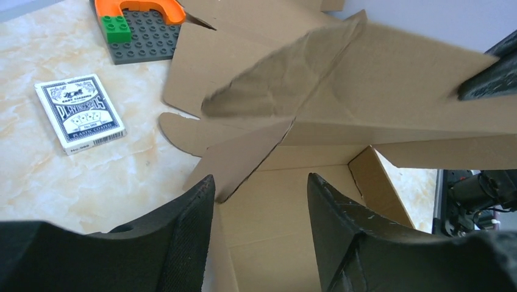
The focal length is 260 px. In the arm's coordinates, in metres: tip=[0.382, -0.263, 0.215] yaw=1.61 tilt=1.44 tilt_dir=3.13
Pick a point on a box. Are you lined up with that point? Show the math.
Box: at (338, 94)
Spot straight below the gripper: (205, 247)
Error right in the image ≈ 0.022 m
Error up in the image ≈ 0.028 m
Image right, in the arm's axes = (cos(yaw), sin(yaw)) = (cos(1.61), sin(1.61)) = (-0.039, 0.999)
Image up, in the arm's axes = (-sin(yaw), cos(yaw)) = (-0.999, -0.039)
Move = error right * image right + error up * image up = 0.022 * (-0.039, 0.999) + 0.028 * (-0.999, -0.039) = (-0.029, 0.021) m
New position = tip + move = (0.382, -0.263) + (-0.029, 0.021) = (0.353, -0.242) m
Length of the move = sqrt((-0.029)^2 + 0.021^2) = 0.036 m
Lined up (within 0.02 m)? 0.036 >= 0.02, so no
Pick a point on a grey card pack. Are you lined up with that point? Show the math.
Grey card pack: at (78, 106)
Spot straight below the gripper: (205, 247)
Error right in the image ≈ -0.171 m
Error up in the image ≈ 0.140 m
Image right, in the arm's axes = (cos(yaw), sin(yaw)) = (cos(1.61), sin(1.61)) = (-0.039, 0.999)
Image up, in the arm's axes = (-sin(yaw), cos(yaw)) = (-0.999, -0.039)
Move = error right * image right + error up * image up = -0.171 * (-0.039, 0.999) + 0.140 * (-0.999, -0.039) = (-0.133, -0.176) m
New position = tip + move = (0.382, -0.263) + (-0.133, -0.176) = (0.249, -0.439) m
Length of the move = sqrt((-0.133)^2 + (-0.176)^2) = 0.221 m
Lined up (within 0.02 m)? 0.221 >= 0.02, so no
